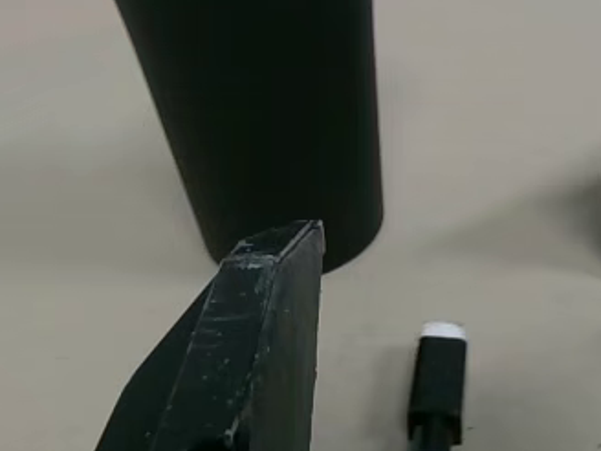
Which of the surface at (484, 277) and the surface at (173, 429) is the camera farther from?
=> surface at (484, 277)
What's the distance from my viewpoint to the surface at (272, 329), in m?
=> 0.073
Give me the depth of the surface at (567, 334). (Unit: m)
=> 0.165
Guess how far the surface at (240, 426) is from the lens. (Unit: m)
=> 0.064
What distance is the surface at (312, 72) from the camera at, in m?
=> 0.174
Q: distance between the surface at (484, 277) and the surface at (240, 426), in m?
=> 0.132
